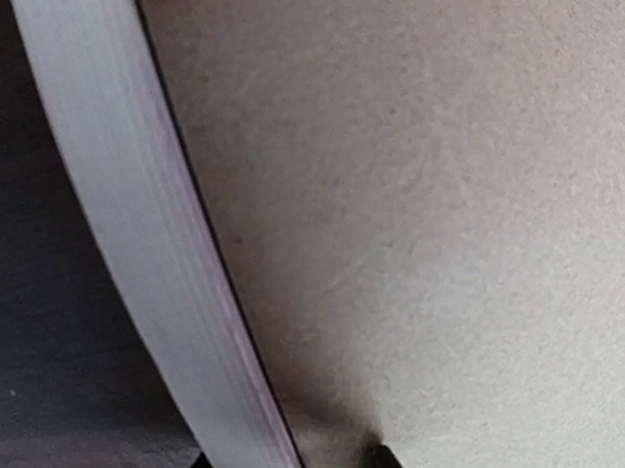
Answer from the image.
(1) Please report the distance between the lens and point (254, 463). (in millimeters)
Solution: The depth is 80 millimeters.
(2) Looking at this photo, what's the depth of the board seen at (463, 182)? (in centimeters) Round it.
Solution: Close to 8 centimeters.
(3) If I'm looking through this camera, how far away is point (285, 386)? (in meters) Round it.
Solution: The camera is 0.08 meters from point (285, 386).
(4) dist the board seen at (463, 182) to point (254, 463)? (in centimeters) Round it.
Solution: They're about 6 centimeters apart.
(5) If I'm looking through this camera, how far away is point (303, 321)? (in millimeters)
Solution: 80 millimeters or so.
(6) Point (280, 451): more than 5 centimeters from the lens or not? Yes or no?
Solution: Yes.
